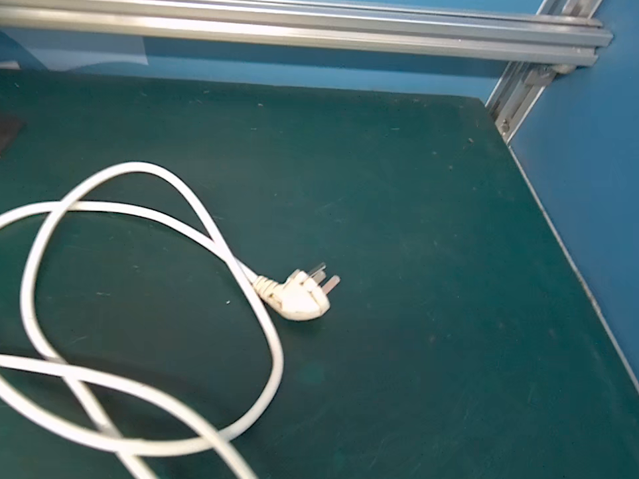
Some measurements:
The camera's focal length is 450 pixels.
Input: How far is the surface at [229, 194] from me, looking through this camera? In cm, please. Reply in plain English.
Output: Measured from the camera, the surface at [229, 194] is 40.5 cm away.
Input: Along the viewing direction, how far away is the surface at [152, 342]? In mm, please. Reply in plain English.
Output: From where the picture was taken, the surface at [152, 342] is about 297 mm away.
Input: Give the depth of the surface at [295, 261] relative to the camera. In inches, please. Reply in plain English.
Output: The depth of the surface at [295, 261] is 14.8 in.
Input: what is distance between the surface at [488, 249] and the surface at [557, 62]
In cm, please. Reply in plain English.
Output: The estimated distance from the surface at [557, 62] to the surface at [488, 249] is 18.7 cm.
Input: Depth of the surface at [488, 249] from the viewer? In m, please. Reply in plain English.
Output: Measured from the camera, the surface at [488, 249] is 0.440 m away.
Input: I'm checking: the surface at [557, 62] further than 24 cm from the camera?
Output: yep
